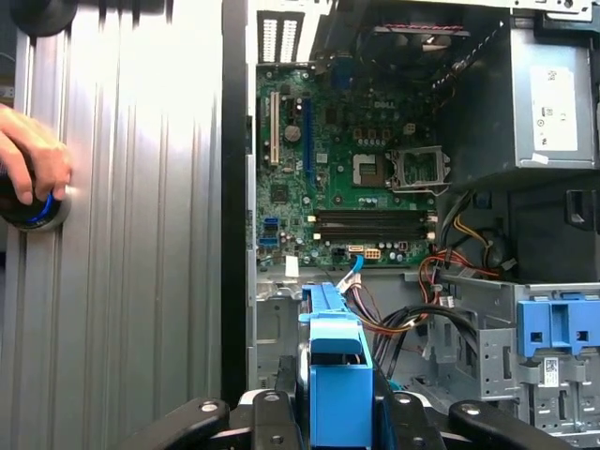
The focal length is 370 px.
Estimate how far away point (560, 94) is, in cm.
33.6
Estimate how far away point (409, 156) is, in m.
0.46
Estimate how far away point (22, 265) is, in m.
0.43
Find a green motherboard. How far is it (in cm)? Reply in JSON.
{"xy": [328, 206], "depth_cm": 45.3}
